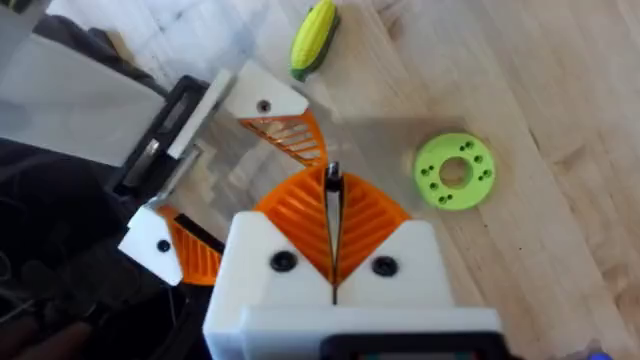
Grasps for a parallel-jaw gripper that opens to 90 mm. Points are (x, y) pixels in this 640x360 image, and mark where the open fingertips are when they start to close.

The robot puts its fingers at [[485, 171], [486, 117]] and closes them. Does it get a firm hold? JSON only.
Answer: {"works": false, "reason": "finger_hits_object"}

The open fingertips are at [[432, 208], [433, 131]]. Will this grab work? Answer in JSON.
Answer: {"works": true}

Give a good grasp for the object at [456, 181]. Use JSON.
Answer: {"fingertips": [[430, 212], [452, 166]]}

